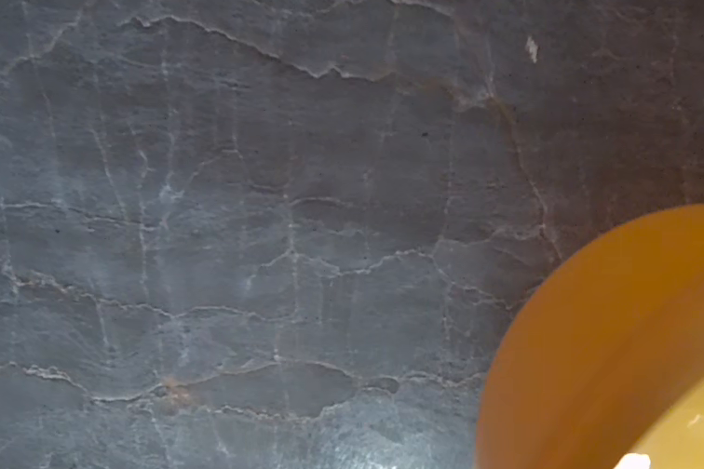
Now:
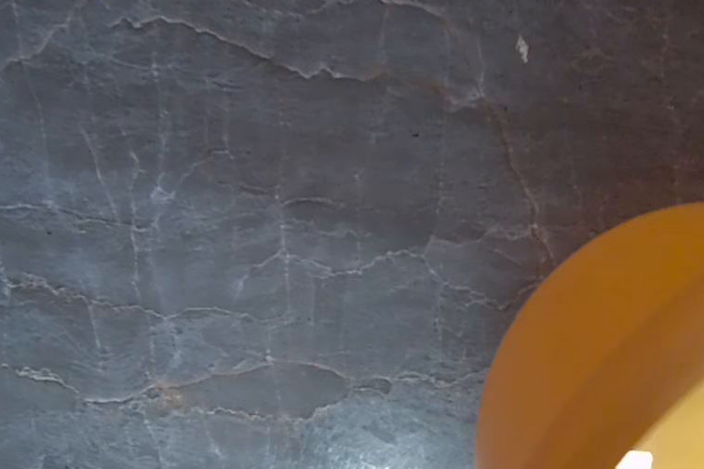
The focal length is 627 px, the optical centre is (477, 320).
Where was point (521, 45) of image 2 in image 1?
[530, 45]
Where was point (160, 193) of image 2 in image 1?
[169, 191]
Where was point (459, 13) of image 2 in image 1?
[469, 13]
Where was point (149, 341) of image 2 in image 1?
[157, 340]
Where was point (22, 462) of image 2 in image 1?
[30, 460]
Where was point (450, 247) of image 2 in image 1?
[458, 246]
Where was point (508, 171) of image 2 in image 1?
[517, 171]
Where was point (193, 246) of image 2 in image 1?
[201, 245]
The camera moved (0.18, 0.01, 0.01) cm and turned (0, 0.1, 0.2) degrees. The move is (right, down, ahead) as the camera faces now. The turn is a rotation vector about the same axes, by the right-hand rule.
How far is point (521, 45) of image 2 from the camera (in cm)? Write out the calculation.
Match in image 1: (530, 45)
Lens distortion: small, but non-square pixels can throw off triangulation
Estimated depth ≈ 16.0 cm
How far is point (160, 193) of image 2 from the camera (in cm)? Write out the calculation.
Match in image 1: (169, 191)
Lens distortion: small, but non-square pixels can throw off triangulation
Estimated depth ≈ 17.7 cm
